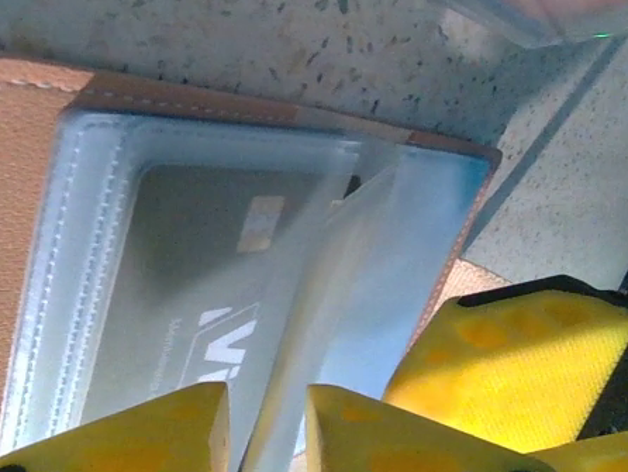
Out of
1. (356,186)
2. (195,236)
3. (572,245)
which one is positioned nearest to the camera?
(195,236)

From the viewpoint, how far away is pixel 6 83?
0.061 metres

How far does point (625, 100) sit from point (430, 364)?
23.0 centimetres

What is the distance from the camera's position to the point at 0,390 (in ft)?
0.258

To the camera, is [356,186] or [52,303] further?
[356,186]

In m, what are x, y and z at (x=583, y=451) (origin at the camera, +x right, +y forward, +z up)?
(0.046, 0.101, -0.037)

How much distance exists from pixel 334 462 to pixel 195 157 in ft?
0.158

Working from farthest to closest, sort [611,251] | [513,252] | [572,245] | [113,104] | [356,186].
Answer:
[611,251]
[572,245]
[513,252]
[356,186]
[113,104]

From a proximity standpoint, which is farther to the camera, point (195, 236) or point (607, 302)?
point (607, 302)

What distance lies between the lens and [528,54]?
176 millimetres

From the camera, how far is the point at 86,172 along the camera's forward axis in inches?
2.81

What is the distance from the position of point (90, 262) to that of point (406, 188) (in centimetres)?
8.7

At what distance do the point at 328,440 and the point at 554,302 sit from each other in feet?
0.300

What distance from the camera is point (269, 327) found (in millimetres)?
123

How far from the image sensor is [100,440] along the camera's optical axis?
0.069m

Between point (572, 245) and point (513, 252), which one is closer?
point (513, 252)

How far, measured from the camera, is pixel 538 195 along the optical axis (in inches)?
9.93

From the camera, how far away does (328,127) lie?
110 millimetres

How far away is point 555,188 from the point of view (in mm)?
268

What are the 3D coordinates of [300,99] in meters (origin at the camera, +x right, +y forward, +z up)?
(-0.003, 0.107, 0.027)

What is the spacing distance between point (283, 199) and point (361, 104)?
0.105 feet

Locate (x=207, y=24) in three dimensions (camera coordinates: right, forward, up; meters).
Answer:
(-0.017, 0.083, 0.033)
